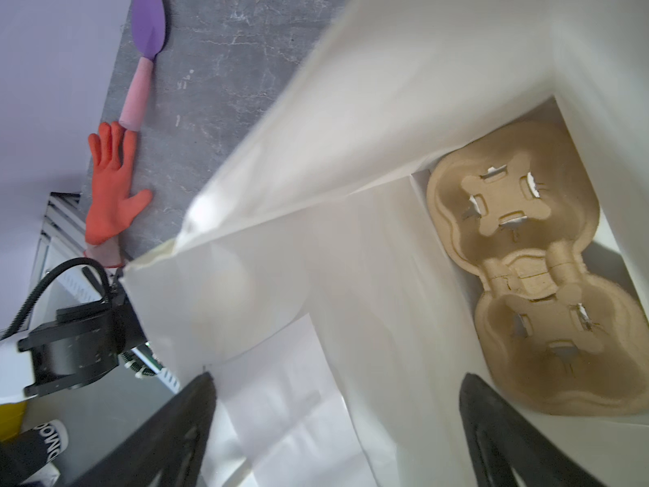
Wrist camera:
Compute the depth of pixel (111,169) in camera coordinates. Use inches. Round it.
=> Approximately 18 inches.
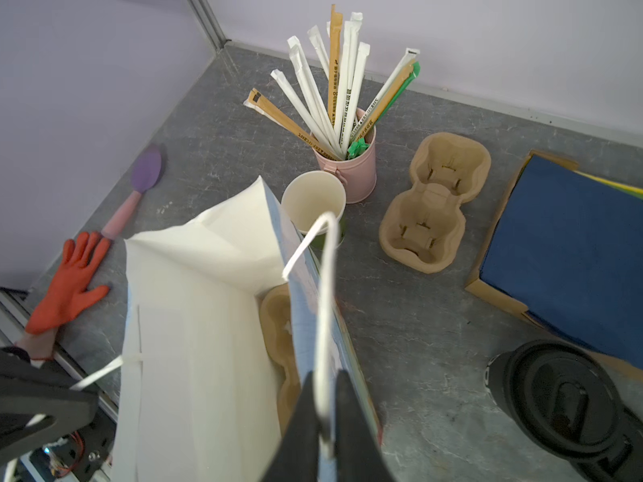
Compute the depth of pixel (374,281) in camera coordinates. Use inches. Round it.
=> Approximately 16 inches.
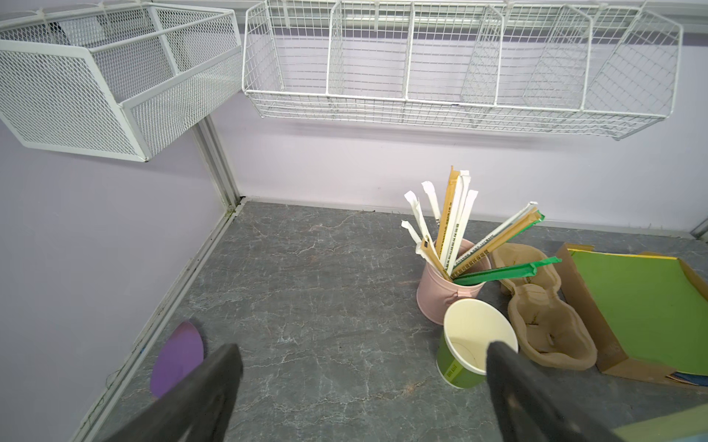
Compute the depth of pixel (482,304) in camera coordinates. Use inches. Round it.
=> Approximately 13 inches.
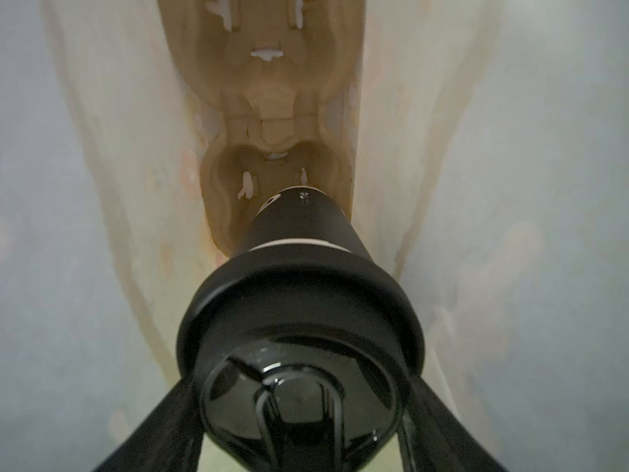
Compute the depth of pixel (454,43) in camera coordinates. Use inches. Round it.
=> Approximately 7 inches.
